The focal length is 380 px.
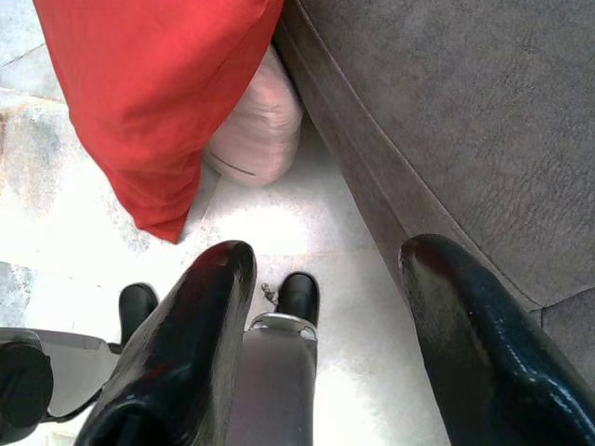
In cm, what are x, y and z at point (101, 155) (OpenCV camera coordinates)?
(-21.8, -6.9, 42.1)

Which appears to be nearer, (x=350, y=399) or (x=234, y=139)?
(x=234, y=139)

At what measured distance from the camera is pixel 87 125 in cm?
40.7

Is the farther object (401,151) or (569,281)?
(401,151)

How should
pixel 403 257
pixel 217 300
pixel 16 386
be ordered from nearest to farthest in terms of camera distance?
pixel 217 300 → pixel 403 257 → pixel 16 386

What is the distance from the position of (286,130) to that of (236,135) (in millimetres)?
66

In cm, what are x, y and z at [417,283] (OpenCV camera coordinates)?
(3.0, 1.6, 9.2)

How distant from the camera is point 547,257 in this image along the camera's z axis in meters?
0.215

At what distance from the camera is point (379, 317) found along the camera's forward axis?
62.4 cm

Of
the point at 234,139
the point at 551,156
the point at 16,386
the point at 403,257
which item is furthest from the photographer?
the point at 234,139

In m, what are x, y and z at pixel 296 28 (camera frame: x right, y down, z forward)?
(0.000, -0.153, 0.304)

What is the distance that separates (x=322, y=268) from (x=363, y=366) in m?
0.176

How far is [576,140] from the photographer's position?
0.205 meters

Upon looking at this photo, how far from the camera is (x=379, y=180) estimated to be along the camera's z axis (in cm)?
29.1

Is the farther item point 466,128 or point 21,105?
point 21,105

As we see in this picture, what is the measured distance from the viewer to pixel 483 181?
22.1 centimetres

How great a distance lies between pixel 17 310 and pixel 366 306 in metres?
0.632

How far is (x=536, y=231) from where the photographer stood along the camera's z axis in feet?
0.702

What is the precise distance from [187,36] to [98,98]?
0.547 ft

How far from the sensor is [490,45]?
214 millimetres

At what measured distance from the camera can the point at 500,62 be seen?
0.212 meters

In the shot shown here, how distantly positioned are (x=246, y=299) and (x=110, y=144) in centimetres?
35.2

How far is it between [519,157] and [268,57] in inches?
9.36
